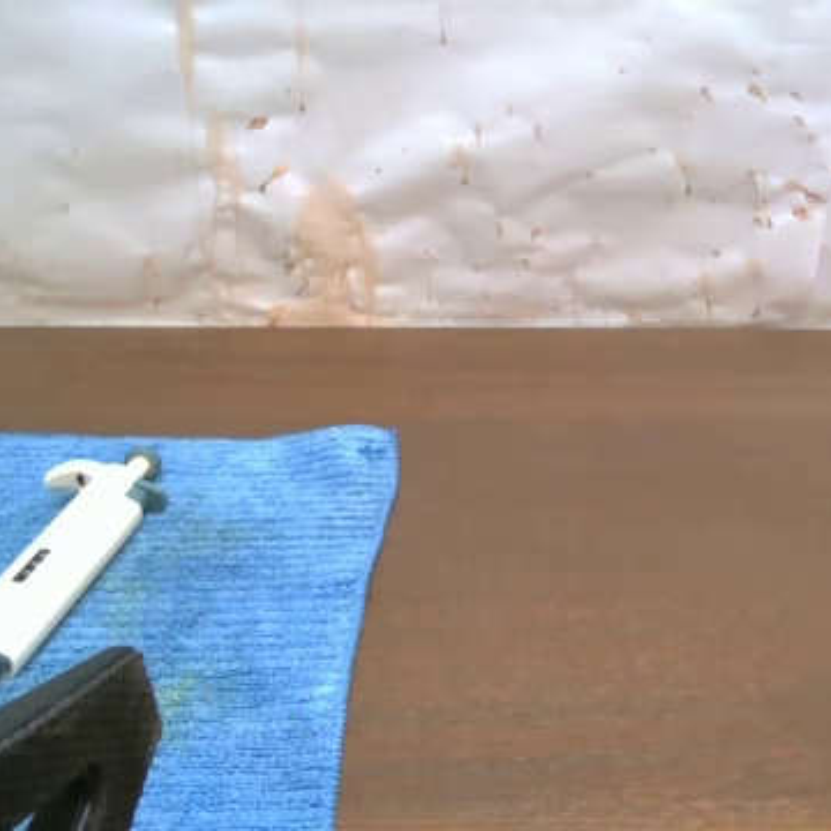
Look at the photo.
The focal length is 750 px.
The cloth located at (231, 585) — left of the gripper or not?
A) No
B) Yes
B
How much more forward travel do the fingers need to be level with the cloth?
A) 5.0 inches
B) 12.6 inches
C) 20.0 inches
D) 8.0 inches
D
